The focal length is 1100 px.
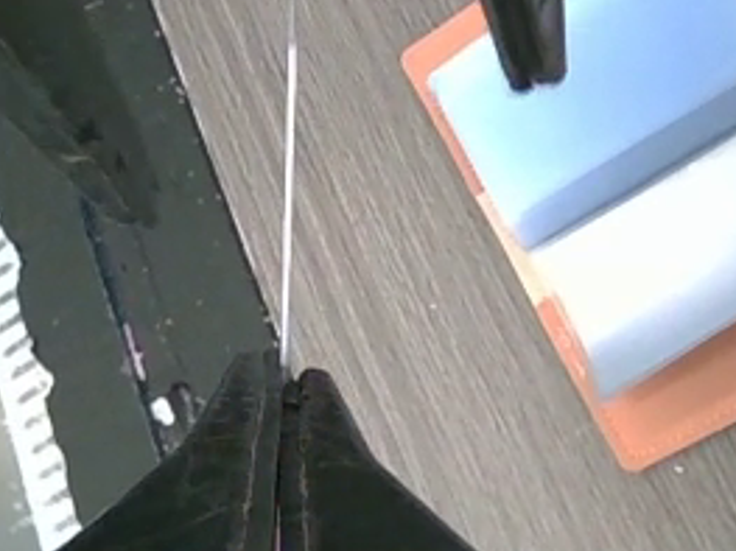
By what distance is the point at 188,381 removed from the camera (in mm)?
408

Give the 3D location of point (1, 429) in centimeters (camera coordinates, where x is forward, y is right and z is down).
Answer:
(44.3, -15.1, 6.3)

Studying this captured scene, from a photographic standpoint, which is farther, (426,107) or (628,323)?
(426,107)

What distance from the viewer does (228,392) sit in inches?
5.02

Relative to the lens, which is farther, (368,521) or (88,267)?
(88,267)

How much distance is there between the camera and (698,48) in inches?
13.11

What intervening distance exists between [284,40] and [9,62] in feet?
0.956

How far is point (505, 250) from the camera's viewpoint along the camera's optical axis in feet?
1.182

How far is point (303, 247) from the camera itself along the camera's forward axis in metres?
0.395

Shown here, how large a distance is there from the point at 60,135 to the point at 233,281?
0.269 metres

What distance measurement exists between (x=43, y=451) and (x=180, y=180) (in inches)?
4.79

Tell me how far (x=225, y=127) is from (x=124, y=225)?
0.190 feet

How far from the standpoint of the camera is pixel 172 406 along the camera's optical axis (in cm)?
40.9

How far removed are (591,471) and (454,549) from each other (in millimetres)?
261

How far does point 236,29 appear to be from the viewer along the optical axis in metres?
0.421

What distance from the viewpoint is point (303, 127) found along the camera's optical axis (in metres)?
0.401

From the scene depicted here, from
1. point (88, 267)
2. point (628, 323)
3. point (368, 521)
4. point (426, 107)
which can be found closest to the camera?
point (368, 521)

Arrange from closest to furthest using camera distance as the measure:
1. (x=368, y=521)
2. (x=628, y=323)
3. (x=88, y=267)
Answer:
(x=368, y=521)
(x=628, y=323)
(x=88, y=267)

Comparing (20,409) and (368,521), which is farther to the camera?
(20,409)

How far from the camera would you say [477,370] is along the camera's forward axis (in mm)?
359

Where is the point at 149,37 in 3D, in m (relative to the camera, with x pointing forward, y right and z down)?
(0.439, -0.089, -0.097)

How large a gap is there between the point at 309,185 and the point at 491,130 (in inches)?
2.90

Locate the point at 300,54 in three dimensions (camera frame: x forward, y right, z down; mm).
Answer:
(407, -25, -83)
